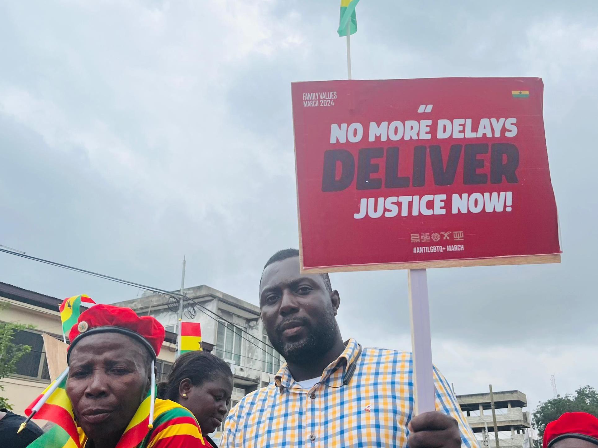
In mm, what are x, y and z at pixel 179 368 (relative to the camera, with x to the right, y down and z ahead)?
(-785, 952, 3971)

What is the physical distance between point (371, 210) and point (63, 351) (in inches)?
65.7

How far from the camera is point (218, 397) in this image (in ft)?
12.7

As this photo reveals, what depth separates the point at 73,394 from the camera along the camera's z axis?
2.30 m

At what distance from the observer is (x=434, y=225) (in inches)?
95.4

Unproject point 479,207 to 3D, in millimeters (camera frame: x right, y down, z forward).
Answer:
(749, -68, 2439)

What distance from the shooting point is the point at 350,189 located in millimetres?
2485

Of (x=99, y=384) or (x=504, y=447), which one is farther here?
(x=504, y=447)

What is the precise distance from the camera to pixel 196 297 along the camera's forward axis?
89.7 feet

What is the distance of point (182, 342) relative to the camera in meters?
6.53

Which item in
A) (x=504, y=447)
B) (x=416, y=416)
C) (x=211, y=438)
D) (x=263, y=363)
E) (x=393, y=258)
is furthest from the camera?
(x=504, y=447)

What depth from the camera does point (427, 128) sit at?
253cm

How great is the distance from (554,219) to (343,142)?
0.94 m

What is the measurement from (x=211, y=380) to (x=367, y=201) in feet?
6.56

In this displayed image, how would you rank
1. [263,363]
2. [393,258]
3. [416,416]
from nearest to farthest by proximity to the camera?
[416,416] → [393,258] → [263,363]

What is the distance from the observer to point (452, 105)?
2.55 metres

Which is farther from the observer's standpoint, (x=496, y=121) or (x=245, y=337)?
(x=245, y=337)

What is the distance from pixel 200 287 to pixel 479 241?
25397 mm

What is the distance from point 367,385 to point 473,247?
777 mm

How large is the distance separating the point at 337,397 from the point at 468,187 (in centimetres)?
109

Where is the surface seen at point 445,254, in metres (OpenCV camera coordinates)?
(0.60, 0.12, 2.39)

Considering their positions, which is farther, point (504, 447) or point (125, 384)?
point (504, 447)

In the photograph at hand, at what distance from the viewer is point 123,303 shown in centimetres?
2842
